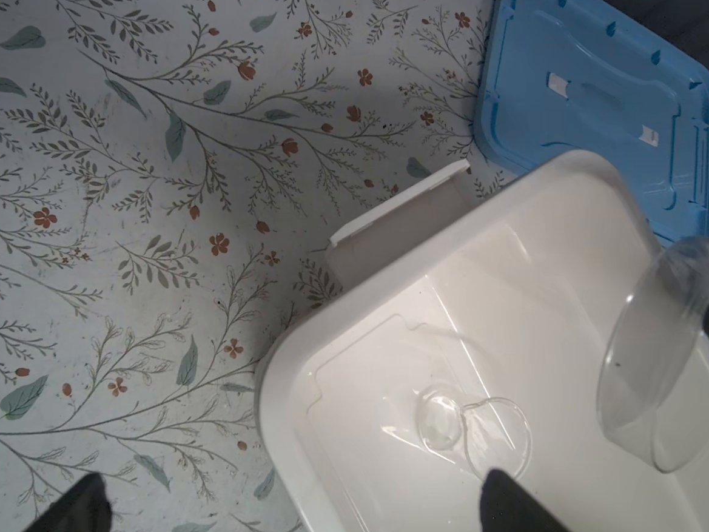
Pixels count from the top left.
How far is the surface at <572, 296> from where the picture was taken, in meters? The surface at <572, 296> appears at a camera distance of 0.302 m.
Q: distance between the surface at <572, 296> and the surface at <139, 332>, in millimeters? The surface at <139, 332> lies at a distance from the surface at <572, 296> of about 307 mm.
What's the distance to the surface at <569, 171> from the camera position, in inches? In this image, the depth of the surface at <569, 171> is roughly 9.4 in.
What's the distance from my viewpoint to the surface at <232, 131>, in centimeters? From the lens, the surface at <232, 131> is about 34.0 cm away.
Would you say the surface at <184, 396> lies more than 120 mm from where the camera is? yes
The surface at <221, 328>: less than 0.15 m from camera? no
